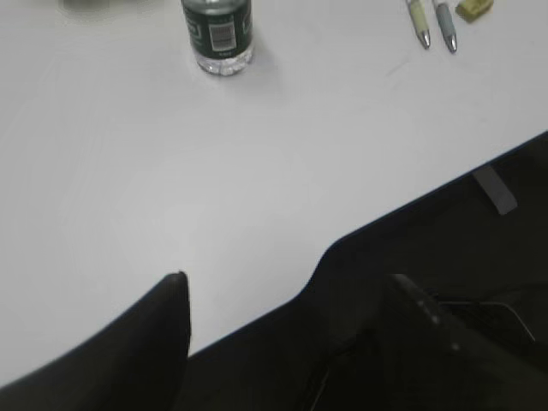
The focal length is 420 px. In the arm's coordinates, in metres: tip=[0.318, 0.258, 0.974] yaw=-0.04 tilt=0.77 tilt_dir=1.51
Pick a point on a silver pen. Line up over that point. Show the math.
Silver pen: pixel (448, 17)
Going straight down, the gripper lands at: (268, 361)
Error right in the image ~ 0.172 m
Error up in the image ~ 0.306 m
Image right, in the arm's axes = (cos(yaw), sin(yaw)) = (cos(-0.04), sin(-0.04)) = (0.999, -0.040)
Image up, in the arm's axes = (-sin(yaw), cos(yaw)) = (0.040, 0.999)
Move = error right * image right + error up * image up = 0.172 * (0.999, -0.040) + 0.306 * (0.040, 0.999) = (0.184, 0.299) m
New position = tip + move = (0.318, 0.258) + (0.184, 0.299) = (0.502, 0.557) m
Distance to move = sqrt(0.184**2 + 0.299**2) = 0.351 m
Already lined up (within 0.02 m)? 0.351 >= 0.02, so no
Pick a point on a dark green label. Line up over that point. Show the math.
Dark green label: pixel (221, 36)
Going straight down, the gripper lands at: (268, 361)
Error right in the image ~ -0.045 m
Error up in the image ~ 0.238 m
Image right, in the arm's axes = (cos(yaw), sin(yaw)) = (cos(-0.04), sin(-0.04)) = (0.999, -0.040)
Image up, in the arm's axes = (-sin(yaw), cos(yaw)) = (0.040, 0.999)
Move = error right * image right + error up * image up = -0.045 * (0.999, -0.040) + 0.238 * (0.040, 0.999) = (-0.035, 0.240) m
New position = tip + move = (0.318, 0.258) + (-0.035, 0.240) = (0.283, 0.498) m
Distance to move = sqrt((-0.035)**2 + 0.240**2) = 0.243 m
Already lined up (within 0.02 m)? 0.243 >= 0.02, so no
